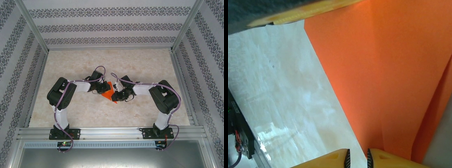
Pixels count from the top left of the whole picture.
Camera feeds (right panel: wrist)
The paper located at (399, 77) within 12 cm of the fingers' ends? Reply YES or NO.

YES

